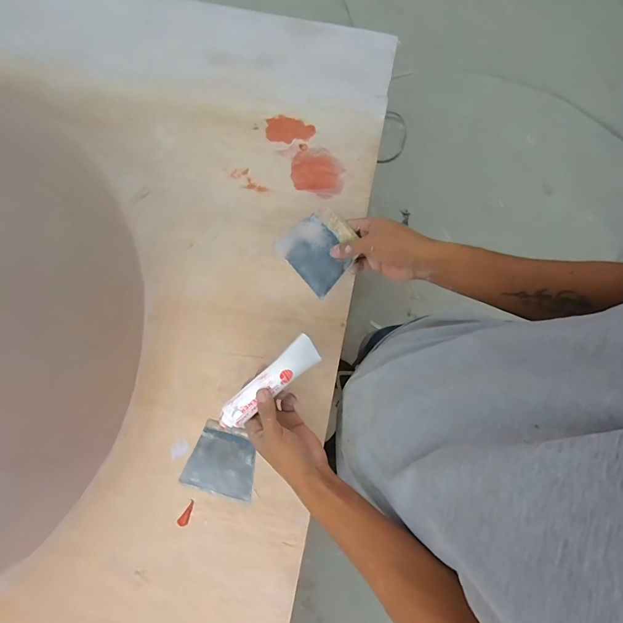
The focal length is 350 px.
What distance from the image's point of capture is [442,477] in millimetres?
291

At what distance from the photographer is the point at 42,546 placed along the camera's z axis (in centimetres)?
50.7

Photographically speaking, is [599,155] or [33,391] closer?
[33,391]

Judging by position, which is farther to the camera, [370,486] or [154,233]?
[154,233]

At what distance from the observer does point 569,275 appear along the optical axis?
0.394 m

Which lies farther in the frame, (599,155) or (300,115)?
(599,155)

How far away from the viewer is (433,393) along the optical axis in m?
0.350

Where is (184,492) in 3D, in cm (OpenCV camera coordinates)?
(-19.1, 27.4, 53.1)

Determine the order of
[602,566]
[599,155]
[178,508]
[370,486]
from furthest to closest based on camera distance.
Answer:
[599,155] → [178,508] → [370,486] → [602,566]

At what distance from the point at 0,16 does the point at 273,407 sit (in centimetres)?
93.2

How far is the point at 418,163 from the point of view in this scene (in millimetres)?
1539

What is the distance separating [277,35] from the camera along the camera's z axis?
656 mm

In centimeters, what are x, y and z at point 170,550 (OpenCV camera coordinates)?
(-20.8, 35.2, 51.7)

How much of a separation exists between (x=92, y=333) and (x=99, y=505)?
0.260 meters

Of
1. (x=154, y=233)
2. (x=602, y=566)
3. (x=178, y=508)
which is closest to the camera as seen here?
(x=602, y=566)

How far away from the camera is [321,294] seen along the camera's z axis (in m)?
0.510

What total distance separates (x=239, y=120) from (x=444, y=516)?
2.230 feet

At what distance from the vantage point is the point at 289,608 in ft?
1.671

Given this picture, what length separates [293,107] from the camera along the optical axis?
2.120 ft

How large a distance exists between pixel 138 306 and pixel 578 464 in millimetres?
616

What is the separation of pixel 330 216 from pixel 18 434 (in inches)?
19.74

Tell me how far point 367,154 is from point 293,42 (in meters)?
0.258

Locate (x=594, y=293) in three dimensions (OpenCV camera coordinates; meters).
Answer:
(0.304, -0.019, 0.377)
